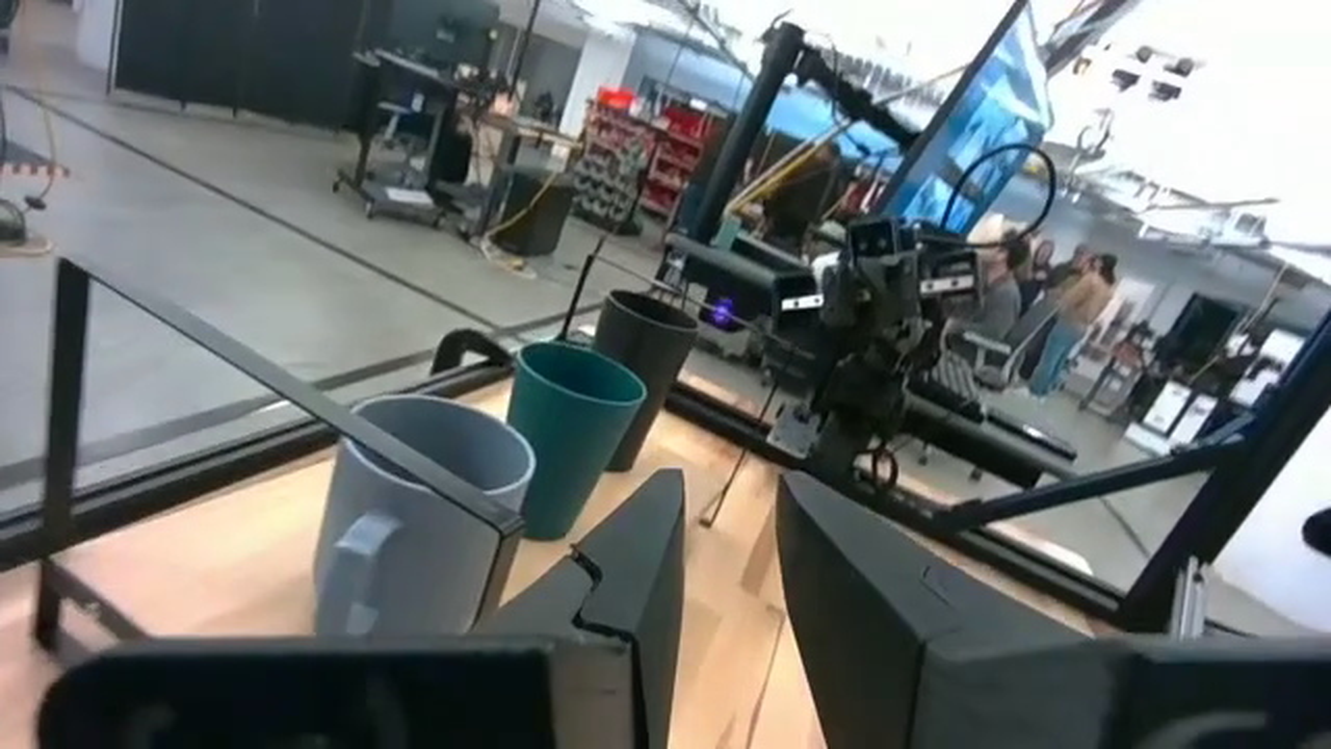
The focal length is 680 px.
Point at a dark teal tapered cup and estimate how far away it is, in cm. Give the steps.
Location: (589, 417)
Edges: (508, 414), (604, 467)
Size in pixels = sqrt((604 - 508)**2 + (467 - 414)**2) = 110 px
True size ~ 6.9 cm
Depth = focal length * true size / size in pixels = 680 * 6.9 / 110 = 42.7 cm
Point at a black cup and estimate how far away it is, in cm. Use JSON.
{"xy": [645, 329], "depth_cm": 50.0}
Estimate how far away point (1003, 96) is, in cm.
103.0
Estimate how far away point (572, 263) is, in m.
5.020
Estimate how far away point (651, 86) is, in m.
5.004
